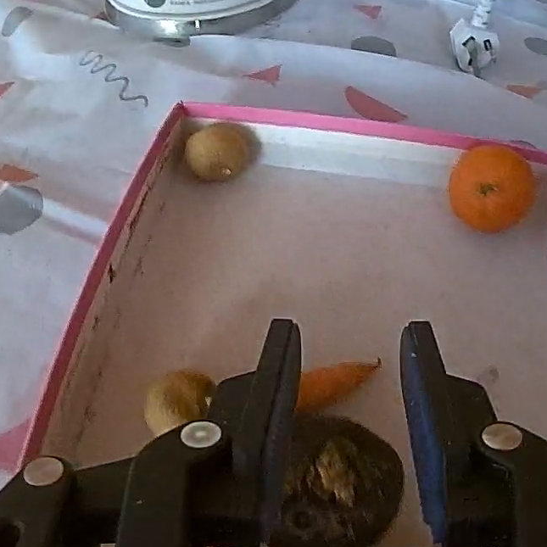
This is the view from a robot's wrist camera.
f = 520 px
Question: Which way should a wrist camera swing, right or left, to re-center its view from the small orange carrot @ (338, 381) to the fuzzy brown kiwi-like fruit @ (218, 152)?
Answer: Left

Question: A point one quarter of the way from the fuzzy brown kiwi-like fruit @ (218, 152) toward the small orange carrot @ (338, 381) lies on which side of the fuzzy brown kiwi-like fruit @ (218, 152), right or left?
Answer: Right

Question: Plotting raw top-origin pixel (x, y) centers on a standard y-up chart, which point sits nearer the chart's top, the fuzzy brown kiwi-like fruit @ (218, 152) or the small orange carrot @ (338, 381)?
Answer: The small orange carrot

